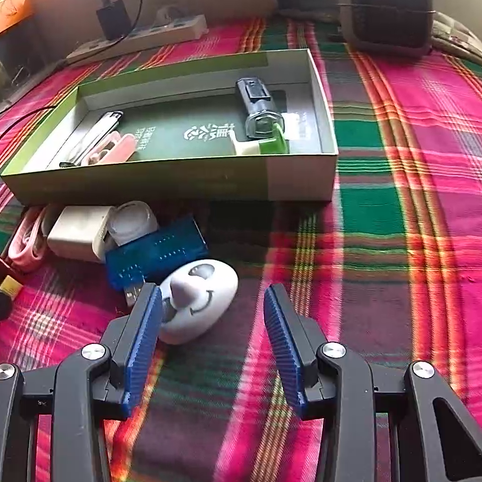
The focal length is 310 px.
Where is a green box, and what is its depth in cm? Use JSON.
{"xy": [199, 85], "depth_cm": 27.4}
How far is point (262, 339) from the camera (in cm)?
12.8
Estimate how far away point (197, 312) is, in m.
0.121
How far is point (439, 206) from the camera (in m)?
0.148
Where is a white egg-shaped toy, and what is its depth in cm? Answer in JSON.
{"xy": [199, 290], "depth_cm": 12.5}
